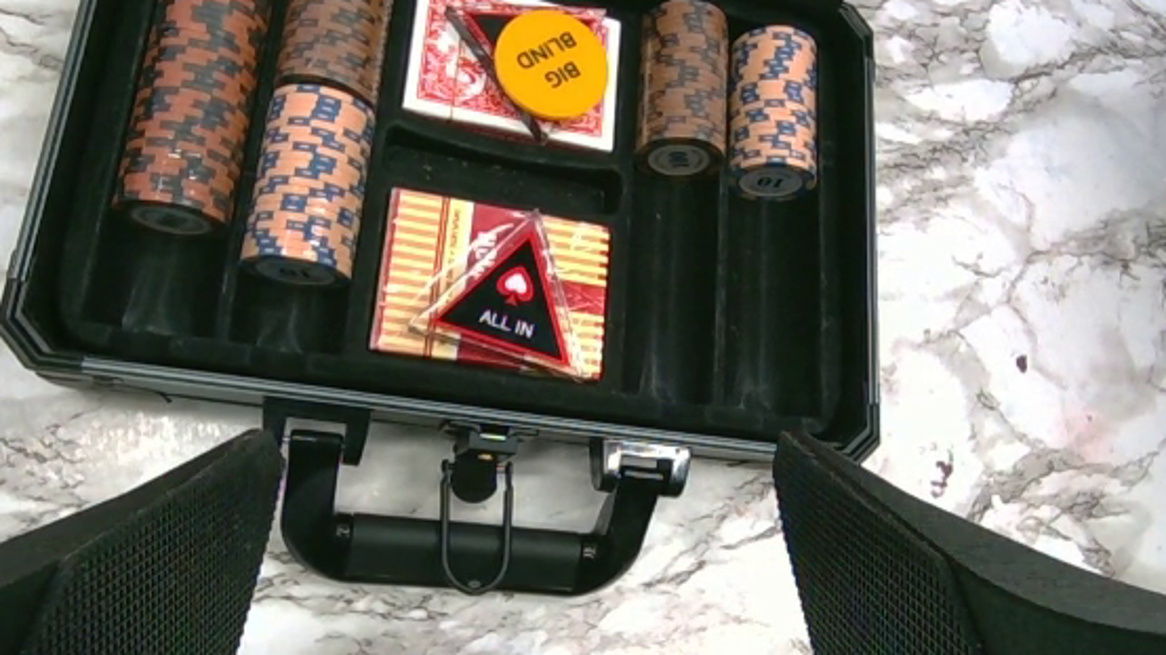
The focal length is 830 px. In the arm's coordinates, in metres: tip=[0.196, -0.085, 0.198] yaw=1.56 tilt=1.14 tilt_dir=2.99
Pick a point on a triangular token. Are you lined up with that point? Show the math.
Triangular token: at (506, 308)
Going straight down, the gripper lands at: (405, 505)
Gap right in the picture ~ 0.031 m
Gap up in the picture ~ 0.072 m
Picture right, in the arm's axes = (cos(yaw), sin(yaw)) = (cos(1.56), sin(1.56)) = (0.011, 1.000)
Picture up, in the arm's axes = (-sin(yaw), cos(yaw)) = (-1.000, 0.011)
Move = gap right * picture right + gap up * picture up = 0.031 * (0.011, 1.000) + 0.072 * (-1.000, 0.011) = (-0.072, 0.032) m
Goal = tip + move = (0.196, -0.085) + (-0.072, 0.032) = (0.124, -0.053) m
Distance to move = sqrt((-0.072)**2 + 0.032**2) = 0.079 m
Lined up (within 0.02 m)? 0.079 >= 0.02, so no
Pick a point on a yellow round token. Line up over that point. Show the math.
Yellow round token: at (548, 55)
Going straight down, the gripper lands at: (405, 505)
Gap right in the picture ~ 0.045 m
Gap up in the picture ~ 0.180 m
Picture right, in the arm's axes = (cos(yaw), sin(yaw)) = (cos(1.56), sin(1.56)) = (0.011, 1.000)
Picture up, in the arm's axes = (-sin(yaw), cos(yaw)) = (-1.000, 0.011)
Move = gap right * picture right + gap up * picture up = 0.045 * (0.011, 1.000) + 0.180 * (-1.000, 0.011) = (-0.180, 0.047) m
Goal = tip + move = (0.196, -0.085) + (-0.180, 0.047) = (0.016, -0.038) m
Distance to move = sqrt((-0.180)**2 + 0.047**2) = 0.186 m
Lined up to begin with (within 0.02 m)? 0.186 >= 0.02, so no
